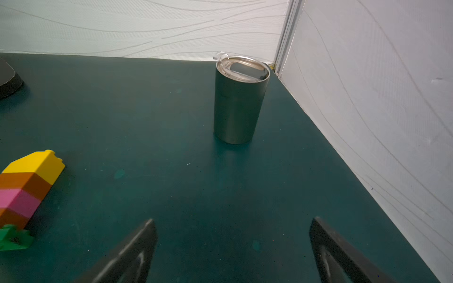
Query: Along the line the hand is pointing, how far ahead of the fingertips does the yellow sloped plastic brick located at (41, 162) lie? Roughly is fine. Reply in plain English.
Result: The gripper's remaining advance to be level with the yellow sloped plastic brick located at (41, 162) is 0.10 m.
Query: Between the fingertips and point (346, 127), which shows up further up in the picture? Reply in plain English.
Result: In the picture, point (346, 127) appears further up.
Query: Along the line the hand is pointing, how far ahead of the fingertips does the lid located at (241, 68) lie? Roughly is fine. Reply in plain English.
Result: The gripper's remaining advance to be level with the lid located at (241, 68) is 0.20 m.
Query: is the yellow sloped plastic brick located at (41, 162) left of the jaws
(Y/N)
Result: Y
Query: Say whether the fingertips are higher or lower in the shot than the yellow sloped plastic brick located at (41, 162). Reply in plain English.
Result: In the shot, the fingertips appear lower than the yellow sloped plastic brick located at (41, 162).
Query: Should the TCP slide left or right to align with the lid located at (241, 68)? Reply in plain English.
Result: Relative to the end effector, the lid located at (241, 68) falls on the right.
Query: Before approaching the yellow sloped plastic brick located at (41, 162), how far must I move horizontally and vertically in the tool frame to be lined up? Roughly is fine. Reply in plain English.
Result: To line the gripper up with the yellow sloped plastic brick located at (41, 162) in its own frame, it should move 0.23 m left and 0.02 m down.
